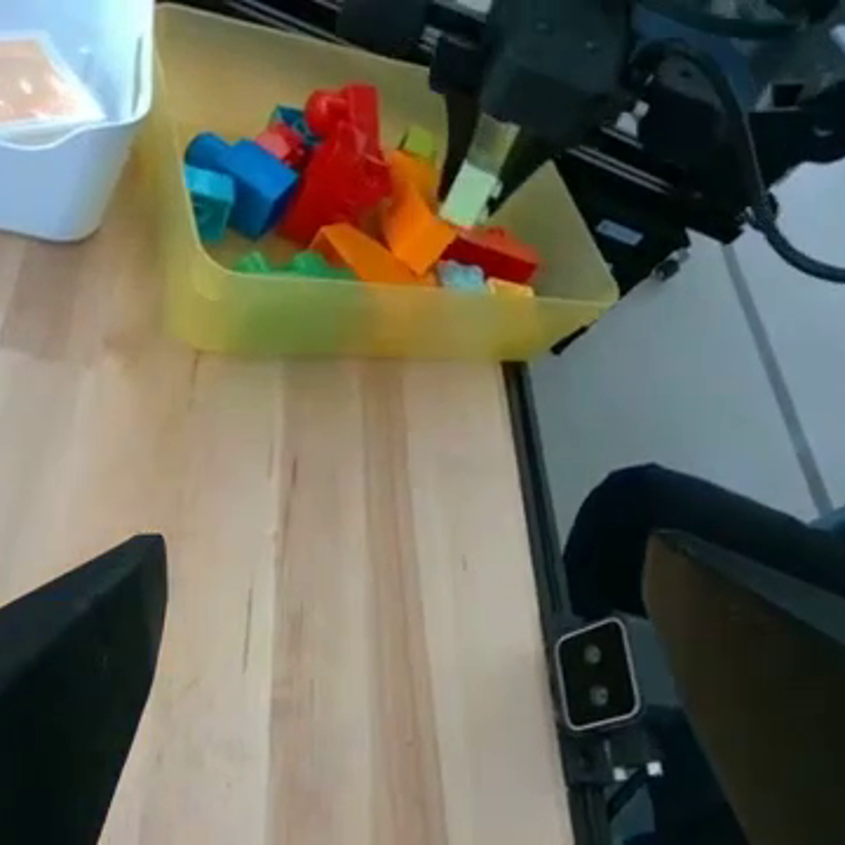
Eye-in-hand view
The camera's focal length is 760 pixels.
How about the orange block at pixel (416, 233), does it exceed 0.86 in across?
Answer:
Yes
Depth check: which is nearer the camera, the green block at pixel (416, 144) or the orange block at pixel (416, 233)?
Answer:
The nearer one is the orange block.
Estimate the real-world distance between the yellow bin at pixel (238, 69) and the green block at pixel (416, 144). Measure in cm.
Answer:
Close to 12.3 cm.
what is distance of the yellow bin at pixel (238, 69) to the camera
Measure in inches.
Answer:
Estimated at 17.6 in.
